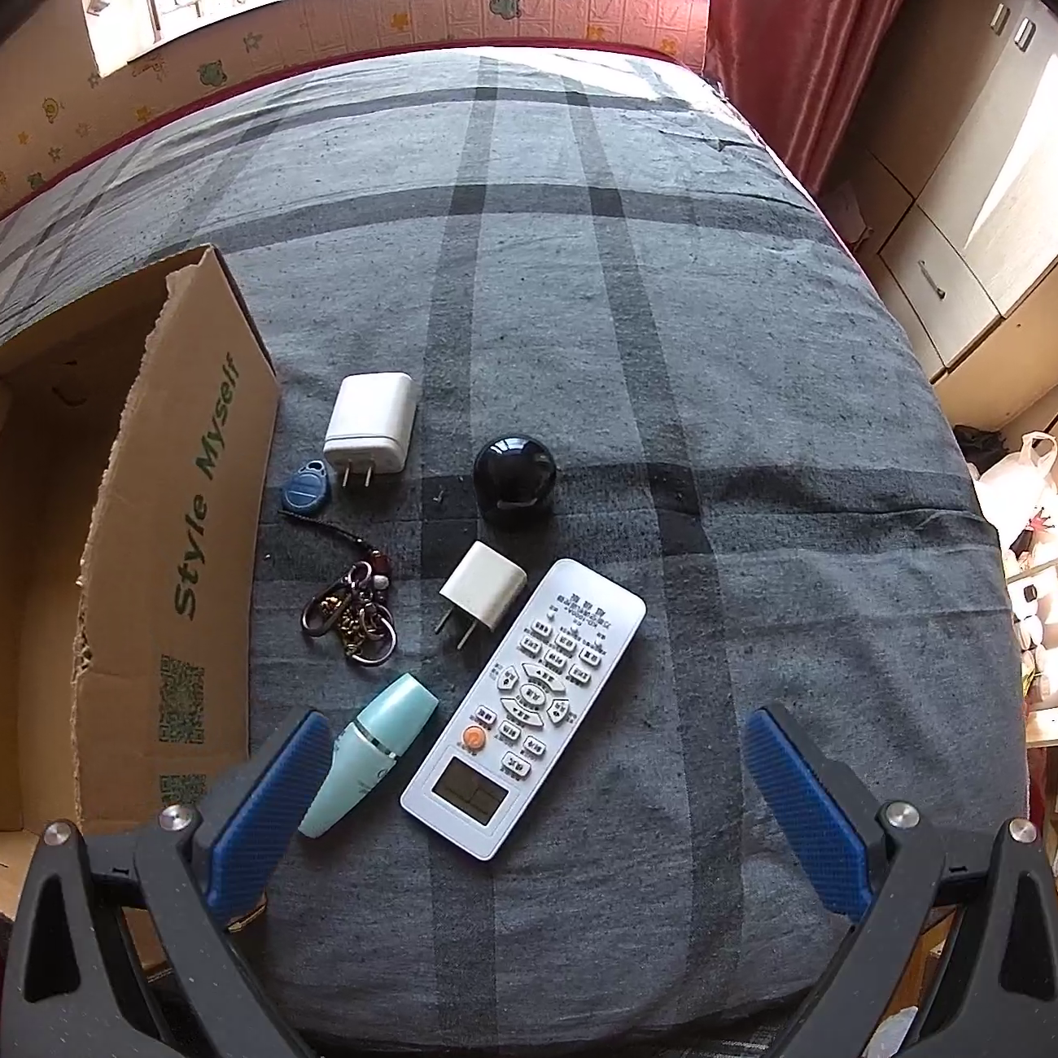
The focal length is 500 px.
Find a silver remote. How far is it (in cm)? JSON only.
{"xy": [513, 725], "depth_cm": 19.8}
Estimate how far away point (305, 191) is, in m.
0.339
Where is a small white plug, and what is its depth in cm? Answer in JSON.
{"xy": [486, 582], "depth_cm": 21.2}
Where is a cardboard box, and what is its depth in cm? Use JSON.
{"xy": [160, 439], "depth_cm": 14.3}
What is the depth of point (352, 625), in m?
0.220
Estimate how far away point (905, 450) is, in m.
0.263
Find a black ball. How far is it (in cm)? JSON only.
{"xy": [513, 468], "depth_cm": 21.4}
